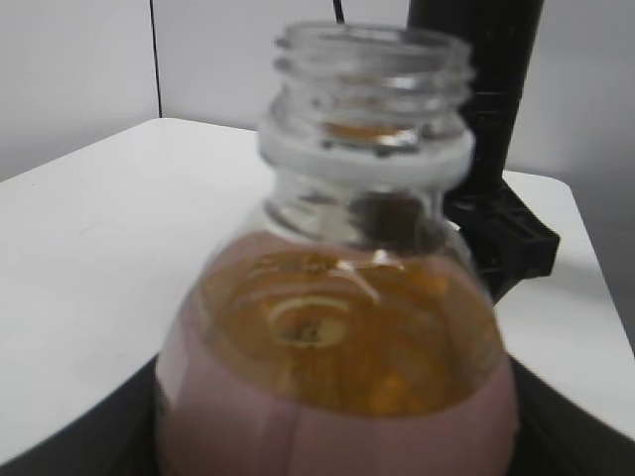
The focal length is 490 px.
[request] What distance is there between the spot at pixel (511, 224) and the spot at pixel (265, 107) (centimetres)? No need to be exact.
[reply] 51 centimetres
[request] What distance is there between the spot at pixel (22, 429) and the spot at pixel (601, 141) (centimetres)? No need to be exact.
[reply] 63 centimetres
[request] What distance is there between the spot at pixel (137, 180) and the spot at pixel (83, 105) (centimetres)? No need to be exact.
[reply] 19 centimetres
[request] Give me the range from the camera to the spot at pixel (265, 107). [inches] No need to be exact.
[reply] 28 inches
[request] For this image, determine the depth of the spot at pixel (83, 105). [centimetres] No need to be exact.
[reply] 64 centimetres
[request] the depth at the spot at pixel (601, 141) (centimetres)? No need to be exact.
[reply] 59 centimetres
